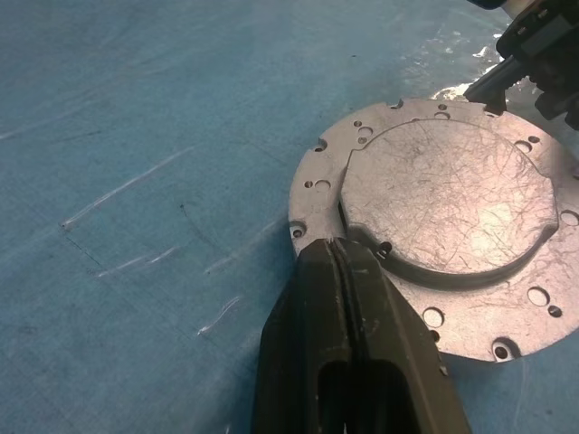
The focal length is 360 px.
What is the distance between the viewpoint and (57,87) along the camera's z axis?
0.179m

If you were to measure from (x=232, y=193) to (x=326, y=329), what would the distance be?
0.330ft

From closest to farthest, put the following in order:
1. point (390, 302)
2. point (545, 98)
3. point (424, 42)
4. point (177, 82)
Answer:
1. point (390, 302)
2. point (545, 98)
3. point (177, 82)
4. point (424, 42)

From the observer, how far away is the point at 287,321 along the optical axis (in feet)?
0.226

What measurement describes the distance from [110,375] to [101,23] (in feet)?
0.720

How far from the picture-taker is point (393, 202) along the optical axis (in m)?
0.108

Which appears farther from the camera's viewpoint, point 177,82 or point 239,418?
point 177,82

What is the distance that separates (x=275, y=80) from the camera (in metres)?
0.209

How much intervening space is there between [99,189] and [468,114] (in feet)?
0.481

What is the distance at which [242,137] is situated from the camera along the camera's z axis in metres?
0.175

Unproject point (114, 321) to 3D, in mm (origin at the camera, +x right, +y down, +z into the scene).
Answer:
(-57, 32, 114)

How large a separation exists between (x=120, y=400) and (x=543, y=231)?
0.130 m

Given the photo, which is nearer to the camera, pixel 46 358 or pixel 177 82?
pixel 46 358

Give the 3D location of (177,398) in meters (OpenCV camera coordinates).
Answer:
(-0.033, 0.051, 0.104)

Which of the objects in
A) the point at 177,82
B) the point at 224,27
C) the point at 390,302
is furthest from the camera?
the point at 224,27

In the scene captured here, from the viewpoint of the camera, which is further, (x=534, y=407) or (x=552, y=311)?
(x=534, y=407)

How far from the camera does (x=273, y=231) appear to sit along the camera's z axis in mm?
145

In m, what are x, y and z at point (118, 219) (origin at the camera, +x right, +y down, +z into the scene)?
(-0.067, -0.002, 0.138)

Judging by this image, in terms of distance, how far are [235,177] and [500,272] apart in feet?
0.354

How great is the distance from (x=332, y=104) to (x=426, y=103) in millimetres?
77

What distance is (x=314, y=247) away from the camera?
0.091 metres

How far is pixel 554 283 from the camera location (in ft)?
0.316

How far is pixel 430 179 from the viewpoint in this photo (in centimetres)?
11.2
